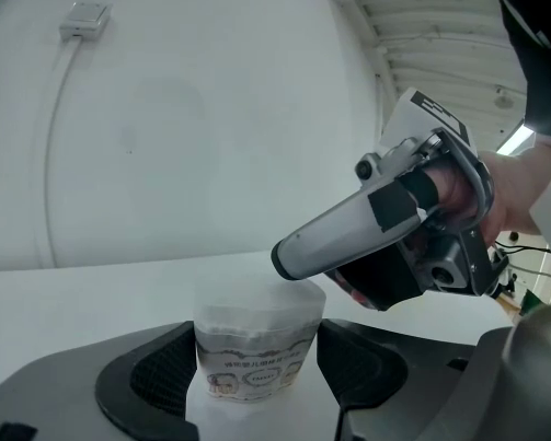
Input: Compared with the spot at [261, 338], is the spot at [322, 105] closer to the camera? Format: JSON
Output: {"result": false}
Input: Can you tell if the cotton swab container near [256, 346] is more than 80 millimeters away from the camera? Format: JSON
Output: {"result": false}
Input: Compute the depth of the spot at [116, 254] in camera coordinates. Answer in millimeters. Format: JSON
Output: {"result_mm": 244}
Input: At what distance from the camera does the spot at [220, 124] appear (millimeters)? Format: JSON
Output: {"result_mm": 380}
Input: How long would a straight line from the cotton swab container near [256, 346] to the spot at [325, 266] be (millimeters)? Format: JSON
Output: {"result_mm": 51}
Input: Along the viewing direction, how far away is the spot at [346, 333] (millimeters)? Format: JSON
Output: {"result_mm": 60}
